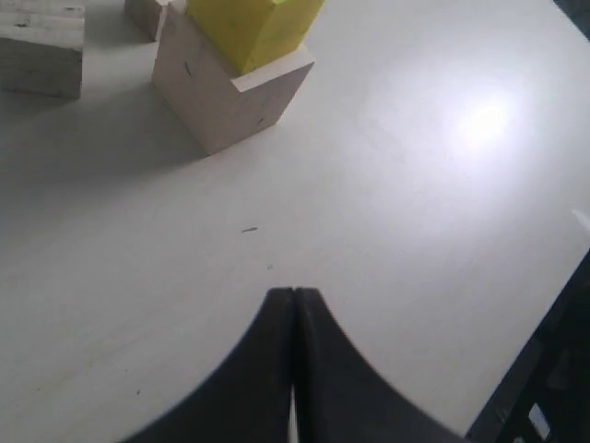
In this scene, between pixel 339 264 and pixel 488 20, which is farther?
pixel 488 20

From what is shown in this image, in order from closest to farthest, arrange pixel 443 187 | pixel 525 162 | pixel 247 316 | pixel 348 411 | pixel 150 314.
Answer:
1. pixel 348 411
2. pixel 150 314
3. pixel 247 316
4. pixel 443 187
5. pixel 525 162

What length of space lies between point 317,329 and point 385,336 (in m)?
0.28

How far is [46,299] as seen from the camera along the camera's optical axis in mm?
270

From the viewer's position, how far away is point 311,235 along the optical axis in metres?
0.37

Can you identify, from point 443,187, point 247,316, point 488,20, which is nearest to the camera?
point 247,316

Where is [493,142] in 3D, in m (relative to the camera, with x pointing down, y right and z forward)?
(-0.068, 0.235, 0.536)

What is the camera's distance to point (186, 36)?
0.31m

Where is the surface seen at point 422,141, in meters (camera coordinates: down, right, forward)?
(-0.063, 0.137, 0.482)

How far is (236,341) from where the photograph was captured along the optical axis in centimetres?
30.4

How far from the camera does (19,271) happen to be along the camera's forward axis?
271 millimetres

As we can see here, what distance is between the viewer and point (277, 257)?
346mm

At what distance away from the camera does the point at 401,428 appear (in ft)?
0.20

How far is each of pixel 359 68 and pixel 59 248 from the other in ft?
1.13

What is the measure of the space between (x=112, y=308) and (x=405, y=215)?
0.26 m

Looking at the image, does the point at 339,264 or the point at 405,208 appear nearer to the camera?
the point at 339,264

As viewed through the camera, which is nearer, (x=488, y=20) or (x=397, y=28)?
(x=397, y=28)

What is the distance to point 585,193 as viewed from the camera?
56.9cm

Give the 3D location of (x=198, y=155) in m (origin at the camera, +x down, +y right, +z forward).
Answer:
(-0.036, -0.075, 0.358)

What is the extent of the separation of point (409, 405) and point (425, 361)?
12.55 inches

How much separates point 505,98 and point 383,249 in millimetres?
329

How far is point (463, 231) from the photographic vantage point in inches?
17.57

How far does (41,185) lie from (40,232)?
0.03 m
